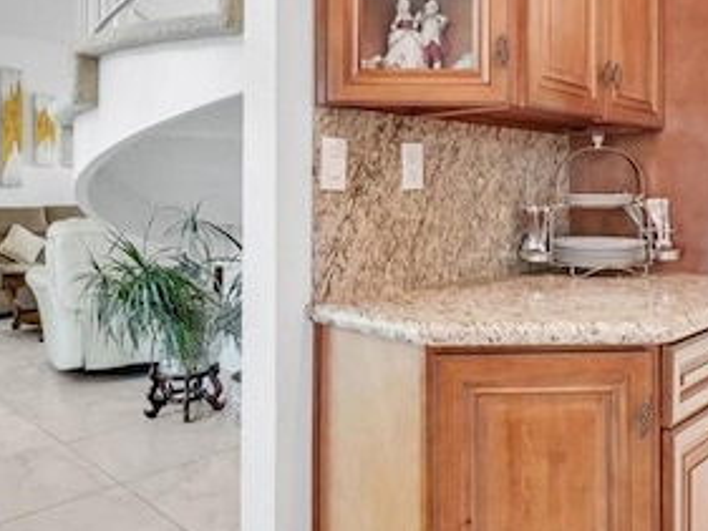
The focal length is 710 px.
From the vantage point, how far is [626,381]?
133cm

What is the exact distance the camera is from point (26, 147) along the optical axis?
7154 millimetres

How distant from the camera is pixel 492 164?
81.0 inches

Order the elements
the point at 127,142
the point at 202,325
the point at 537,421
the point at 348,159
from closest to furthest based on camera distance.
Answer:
the point at 537,421, the point at 348,159, the point at 127,142, the point at 202,325

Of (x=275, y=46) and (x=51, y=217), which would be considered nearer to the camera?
(x=275, y=46)

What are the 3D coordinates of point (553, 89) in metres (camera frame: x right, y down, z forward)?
(0.47, -0.42, 1.65)

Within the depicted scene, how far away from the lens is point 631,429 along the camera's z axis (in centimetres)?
133

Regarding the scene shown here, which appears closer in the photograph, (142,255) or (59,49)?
(142,255)

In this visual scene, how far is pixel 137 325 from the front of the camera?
3.52m

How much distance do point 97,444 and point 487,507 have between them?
7.74 feet

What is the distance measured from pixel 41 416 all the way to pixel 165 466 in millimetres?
1008

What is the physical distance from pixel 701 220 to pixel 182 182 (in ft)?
7.55

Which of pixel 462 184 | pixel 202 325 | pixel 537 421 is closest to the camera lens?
pixel 537 421

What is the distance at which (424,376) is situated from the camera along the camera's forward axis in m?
1.33

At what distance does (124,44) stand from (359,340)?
4.64 ft

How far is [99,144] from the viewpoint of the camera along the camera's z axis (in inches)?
99.6

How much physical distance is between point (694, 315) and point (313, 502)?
88 centimetres

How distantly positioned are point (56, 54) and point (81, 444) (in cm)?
536

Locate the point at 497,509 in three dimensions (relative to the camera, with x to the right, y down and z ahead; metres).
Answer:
(0.27, 0.44, 1.37)

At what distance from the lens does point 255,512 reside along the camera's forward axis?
1.59 m

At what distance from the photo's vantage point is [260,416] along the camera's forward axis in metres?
1.55

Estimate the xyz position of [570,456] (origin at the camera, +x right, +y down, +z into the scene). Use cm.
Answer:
(40, 35, 135)
